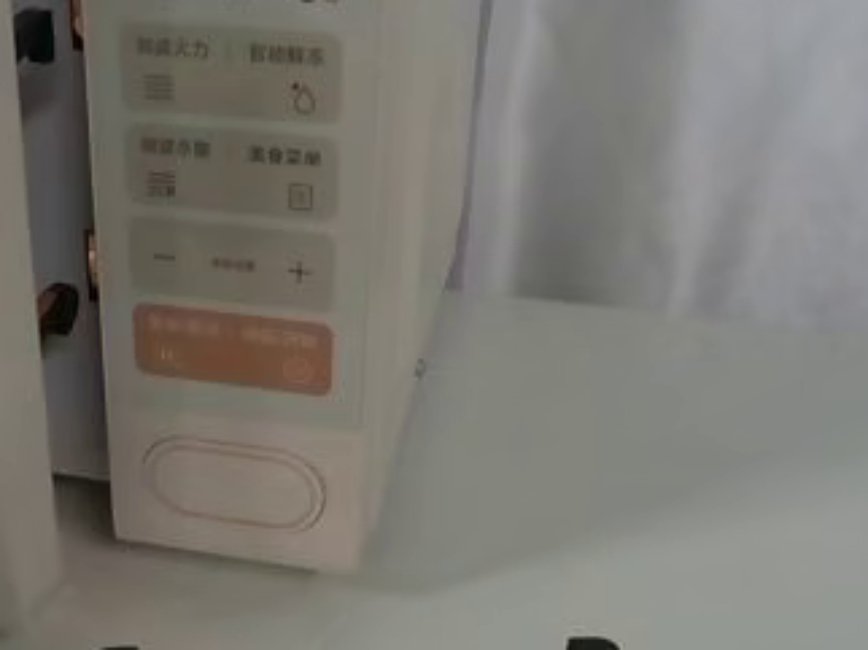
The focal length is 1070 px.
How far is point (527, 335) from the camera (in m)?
0.52
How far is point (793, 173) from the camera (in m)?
0.58
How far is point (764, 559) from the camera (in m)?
0.37
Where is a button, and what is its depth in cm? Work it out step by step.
Pixel: (235, 484)
Opposite edges: (145, 471), (324, 495)
Size in pixels = √((324 - 145)² + (495 - 471)²) = 181 px
Actual size ≈ 5.6 cm
Depth = focal length · actual size / size in pixels = 1070 · 5.6 / 181 = 33.1 cm
